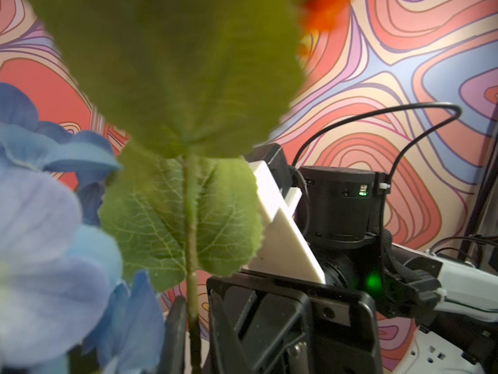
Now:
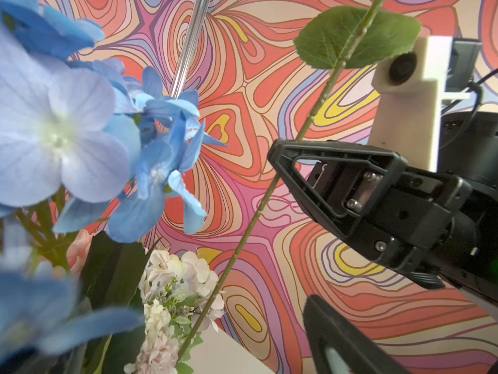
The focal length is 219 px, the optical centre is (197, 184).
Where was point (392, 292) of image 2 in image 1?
hidden
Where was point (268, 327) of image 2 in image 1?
hidden
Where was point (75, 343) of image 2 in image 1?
moved
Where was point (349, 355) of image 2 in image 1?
on the gripper
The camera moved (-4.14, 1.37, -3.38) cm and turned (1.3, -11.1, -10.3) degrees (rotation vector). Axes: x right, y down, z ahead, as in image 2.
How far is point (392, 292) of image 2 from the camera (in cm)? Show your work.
Same point in image 1: hidden, so can't triangulate
Estimated depth ≈ 50.7 cm
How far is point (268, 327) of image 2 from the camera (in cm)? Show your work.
Same point in image 1: hidden, so can't triangulate
Estimated depth ≈ 64.6 cm
